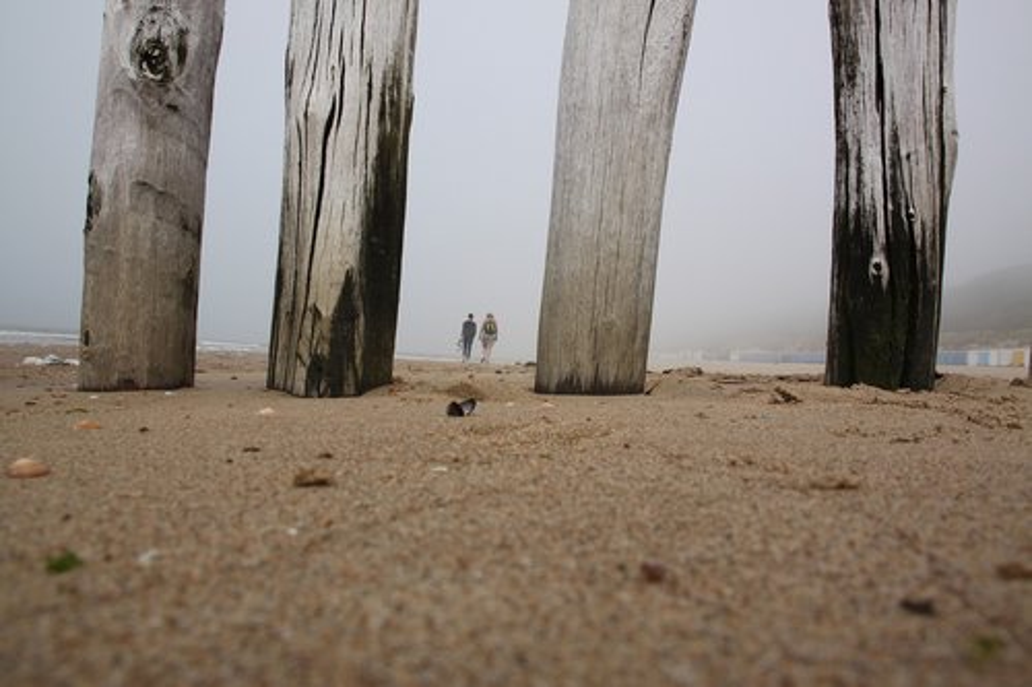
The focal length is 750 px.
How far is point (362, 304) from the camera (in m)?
1.63
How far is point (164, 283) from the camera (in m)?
1.74
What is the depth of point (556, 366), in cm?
174.4
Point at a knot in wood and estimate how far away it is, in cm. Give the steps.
Pixel: (159, 46)
Opposite edges: (155, 81), (164, 7)
Size in pixels = sqrt((164 - 155)^2 + (81 - 7)^2) = 75 px
Real size ≈ 17.0 cm
Depth = focal length * real size / size in pixels = 750 * 17.0 / 75 = 170.0 cm
